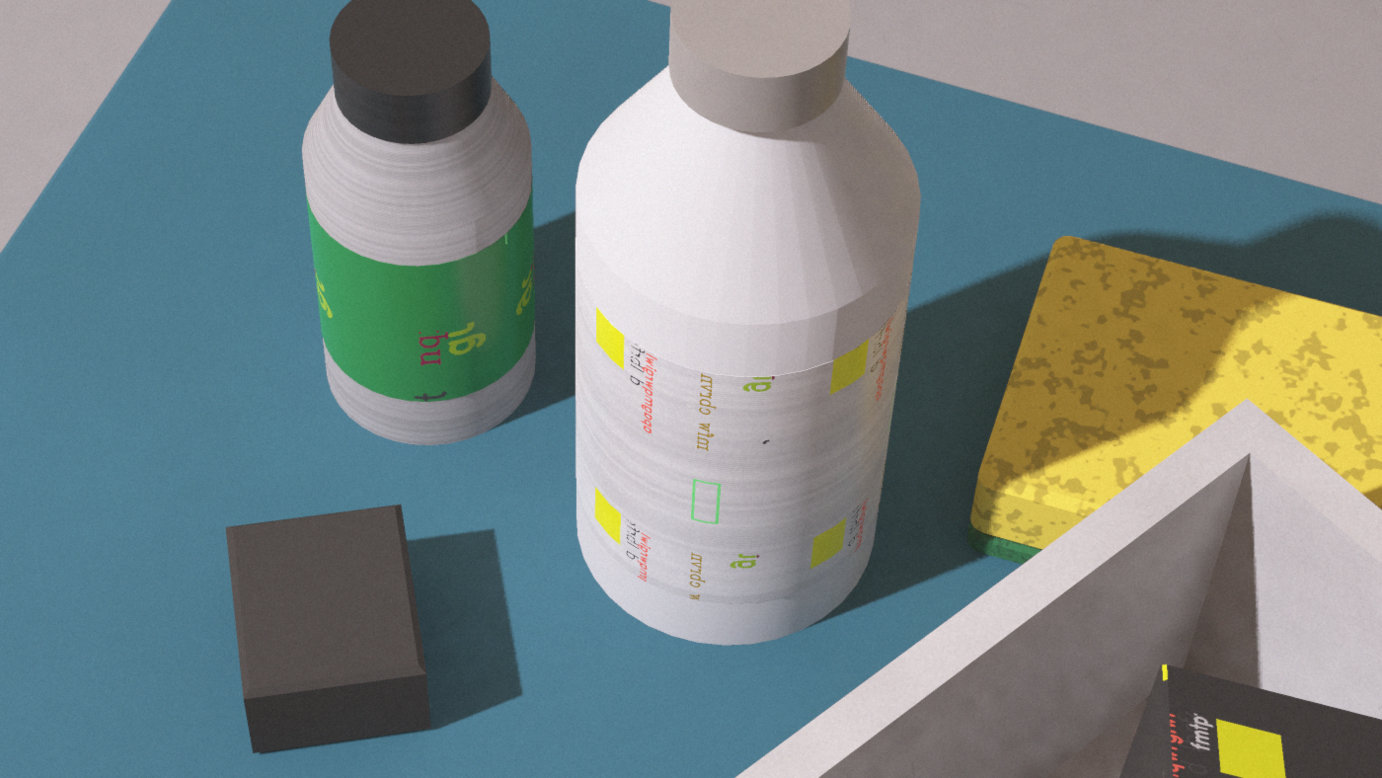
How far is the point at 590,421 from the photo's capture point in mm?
544

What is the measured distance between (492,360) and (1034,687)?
0.138 metres

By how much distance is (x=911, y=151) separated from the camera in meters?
0.657

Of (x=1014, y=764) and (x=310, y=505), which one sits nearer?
(x=1014, y=764)

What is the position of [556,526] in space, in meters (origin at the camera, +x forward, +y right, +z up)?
(0.590, -0.028, -0.028)

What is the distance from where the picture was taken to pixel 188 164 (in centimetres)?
64.8

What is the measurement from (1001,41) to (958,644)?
149.2 centimetres

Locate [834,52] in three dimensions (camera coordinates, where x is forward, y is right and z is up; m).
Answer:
(0.472, 0.024, 0.055)

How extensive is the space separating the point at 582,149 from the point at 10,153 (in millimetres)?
1272

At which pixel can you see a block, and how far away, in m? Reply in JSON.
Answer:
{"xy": [327, 628], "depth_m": 0.547}

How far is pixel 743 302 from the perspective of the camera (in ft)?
1.616

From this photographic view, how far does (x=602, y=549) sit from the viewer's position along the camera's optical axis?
0.570 meters

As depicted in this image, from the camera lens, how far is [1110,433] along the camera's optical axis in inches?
22.75

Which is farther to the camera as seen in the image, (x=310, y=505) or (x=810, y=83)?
(x=310, y=505)

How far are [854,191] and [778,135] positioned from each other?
0.019 metres

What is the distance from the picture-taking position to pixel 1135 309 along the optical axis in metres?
0.598

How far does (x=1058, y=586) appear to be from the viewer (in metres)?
0.494

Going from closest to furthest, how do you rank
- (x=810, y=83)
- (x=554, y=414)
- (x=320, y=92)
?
(x=810, y=83) → (x=554, y=414) → (x=320, y=92)
